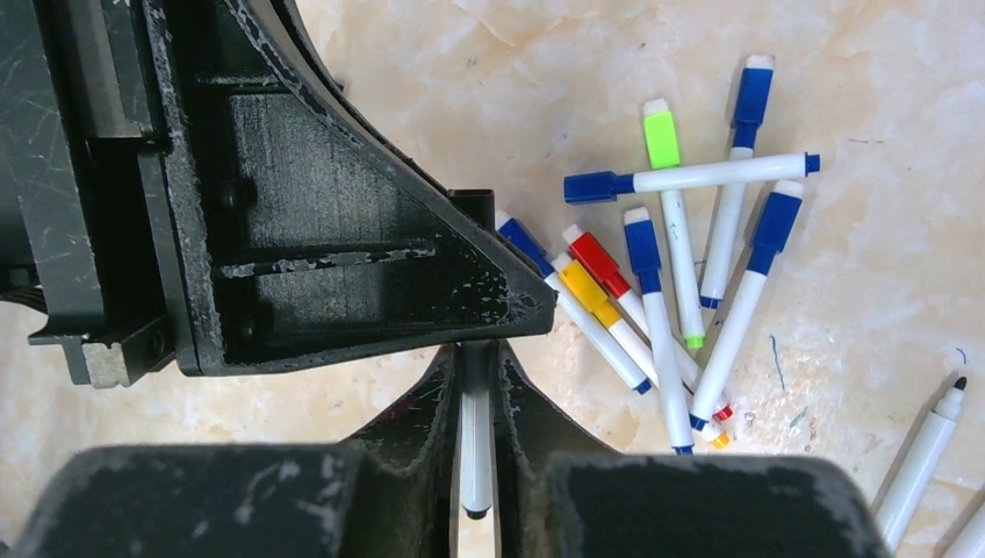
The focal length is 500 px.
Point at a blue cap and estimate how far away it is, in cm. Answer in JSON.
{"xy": [596, 186], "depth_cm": 23.2}
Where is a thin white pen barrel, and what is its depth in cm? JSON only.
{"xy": [777, 167], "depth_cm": 19.6}
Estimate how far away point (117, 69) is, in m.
0.086
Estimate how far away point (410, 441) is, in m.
0.076
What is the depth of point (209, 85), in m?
0.096
